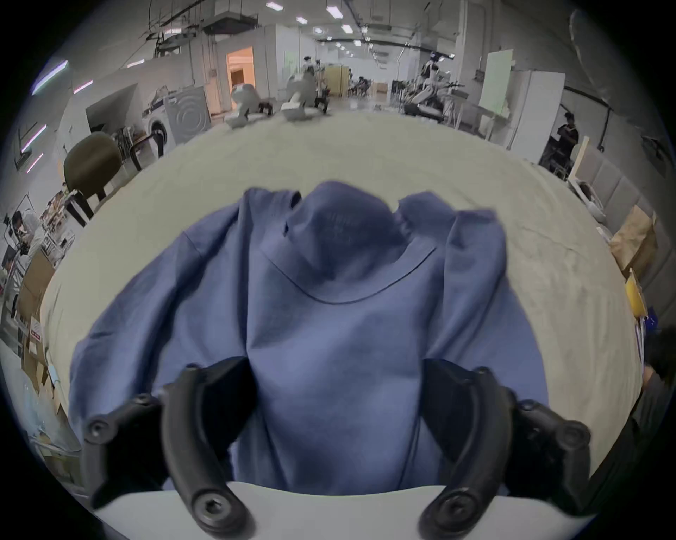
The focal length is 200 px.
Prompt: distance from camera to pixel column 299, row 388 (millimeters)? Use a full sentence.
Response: Pixel column 299, row 388 sits 103 millimeters from the camera.

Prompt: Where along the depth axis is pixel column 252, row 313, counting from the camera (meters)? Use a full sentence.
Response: From the viewpoint of this photo, pixel column 252, row 313 is 0.133 meters away.

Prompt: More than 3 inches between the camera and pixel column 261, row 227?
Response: Yes

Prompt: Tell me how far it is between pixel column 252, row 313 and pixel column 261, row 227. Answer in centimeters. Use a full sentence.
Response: Pixel column 261, row 227 lies at a distance from pixel column 252, row 313 of about 9.2 centimeters.

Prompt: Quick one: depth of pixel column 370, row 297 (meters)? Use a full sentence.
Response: The depth of pixel column 370, row 297 is 0.143 meters.

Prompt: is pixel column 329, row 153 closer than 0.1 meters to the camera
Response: No

